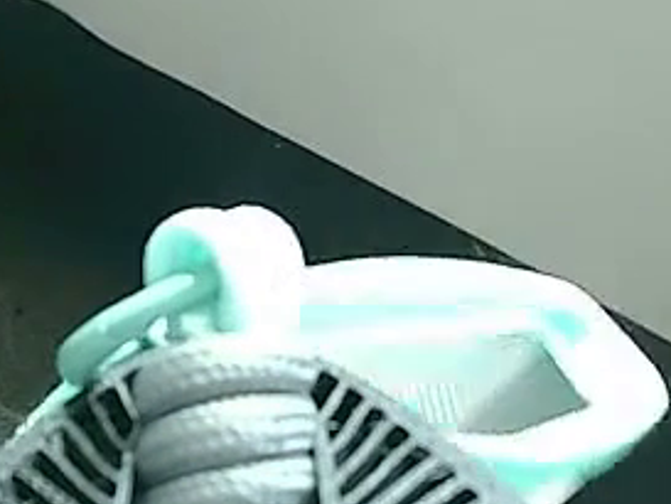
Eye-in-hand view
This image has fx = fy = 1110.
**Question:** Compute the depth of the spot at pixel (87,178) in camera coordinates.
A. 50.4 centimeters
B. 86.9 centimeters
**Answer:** A

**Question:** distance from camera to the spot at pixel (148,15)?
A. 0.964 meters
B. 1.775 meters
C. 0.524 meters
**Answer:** C

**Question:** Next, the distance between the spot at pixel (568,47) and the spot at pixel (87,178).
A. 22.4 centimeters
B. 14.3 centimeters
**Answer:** A

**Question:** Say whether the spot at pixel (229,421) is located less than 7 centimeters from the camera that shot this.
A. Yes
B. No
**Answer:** B

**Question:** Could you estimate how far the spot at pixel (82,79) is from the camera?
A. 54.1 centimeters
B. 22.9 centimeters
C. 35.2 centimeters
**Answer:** A

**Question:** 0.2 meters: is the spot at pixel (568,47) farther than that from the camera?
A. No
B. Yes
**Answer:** B

